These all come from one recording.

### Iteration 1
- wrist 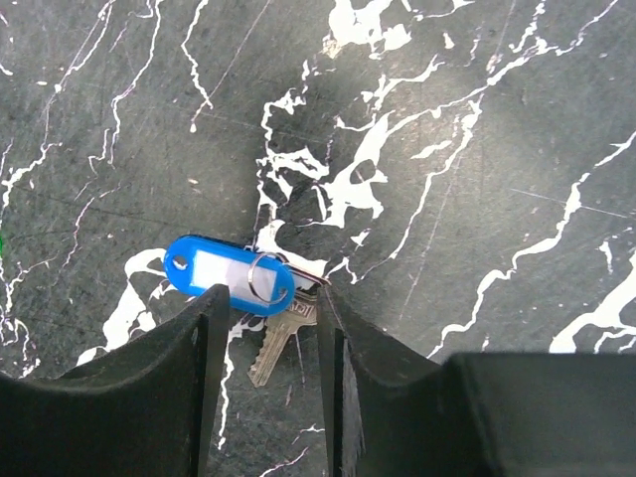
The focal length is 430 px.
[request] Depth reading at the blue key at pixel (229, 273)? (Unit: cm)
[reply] 15.2 cm.
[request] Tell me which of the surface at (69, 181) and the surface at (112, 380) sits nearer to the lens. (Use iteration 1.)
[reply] The surface at (112, 380).
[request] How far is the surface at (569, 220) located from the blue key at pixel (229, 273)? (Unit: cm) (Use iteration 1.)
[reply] 11.6 cm.

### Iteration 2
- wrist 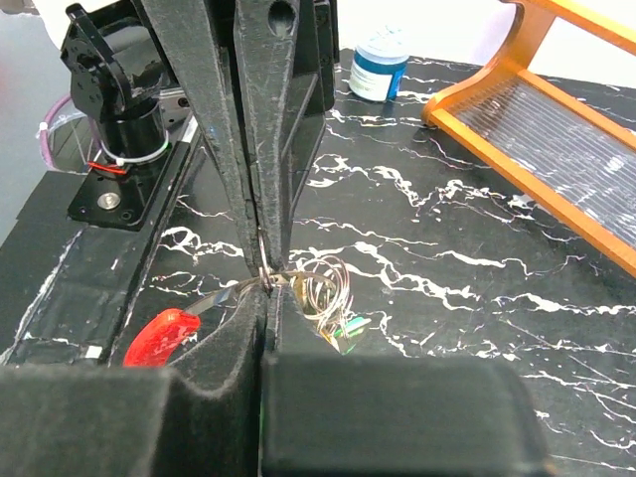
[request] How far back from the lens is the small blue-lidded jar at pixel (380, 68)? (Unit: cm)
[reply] 50.5 cm.
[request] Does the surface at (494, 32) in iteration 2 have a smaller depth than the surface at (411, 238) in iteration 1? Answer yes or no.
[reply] No.
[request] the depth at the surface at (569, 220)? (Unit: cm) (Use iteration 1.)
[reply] 14.5 cm.
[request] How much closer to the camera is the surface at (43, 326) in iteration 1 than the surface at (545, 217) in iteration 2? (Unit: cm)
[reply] 28.5 cm.
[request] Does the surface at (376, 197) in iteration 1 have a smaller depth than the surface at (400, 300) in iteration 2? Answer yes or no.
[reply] Yes.
